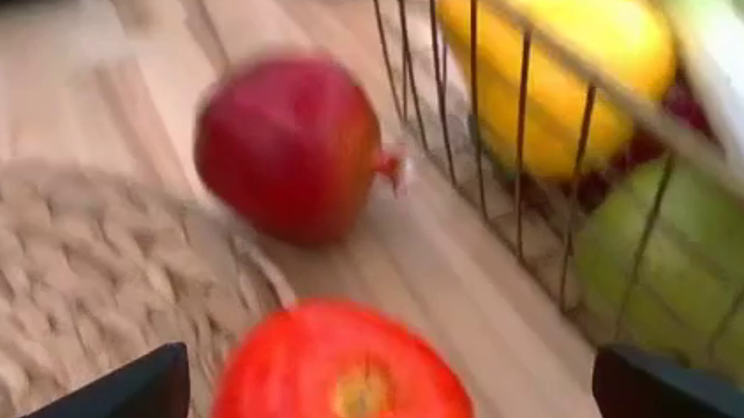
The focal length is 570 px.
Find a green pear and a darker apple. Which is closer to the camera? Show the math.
Green pear: at (677, 281), depth ≈ 18.0 cm
Darker apple: at (290, 143), depth ≈ 21.8 cm
Compare the depths: 18.0 < 21.8
Closer: green pear
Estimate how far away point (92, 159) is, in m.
0.314
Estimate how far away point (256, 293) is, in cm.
24.4
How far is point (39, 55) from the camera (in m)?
0.388
